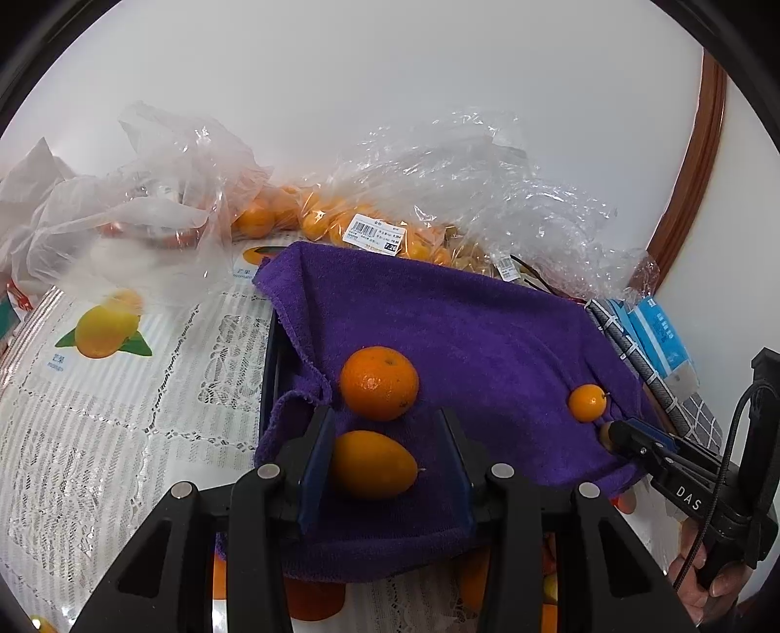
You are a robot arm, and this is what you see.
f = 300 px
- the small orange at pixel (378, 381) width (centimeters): 4.0
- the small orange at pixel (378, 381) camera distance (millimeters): 146
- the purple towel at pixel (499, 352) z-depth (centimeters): 24.2
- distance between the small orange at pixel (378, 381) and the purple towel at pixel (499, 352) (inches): 5.5
